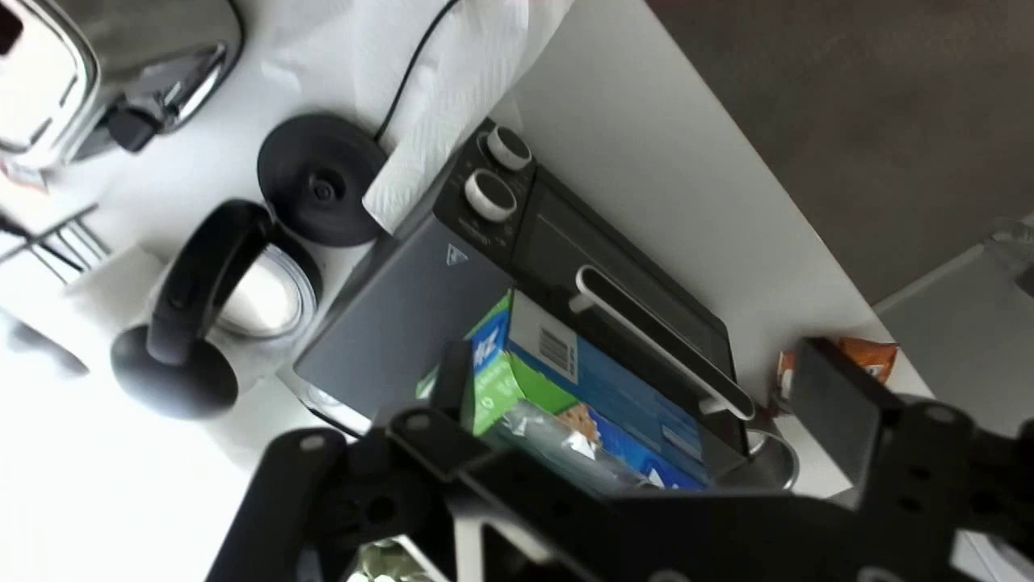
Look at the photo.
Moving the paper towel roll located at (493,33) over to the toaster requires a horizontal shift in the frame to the left.
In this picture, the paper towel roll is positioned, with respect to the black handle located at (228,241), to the right.
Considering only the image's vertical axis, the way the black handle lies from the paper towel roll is down.
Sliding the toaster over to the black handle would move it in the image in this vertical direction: down.
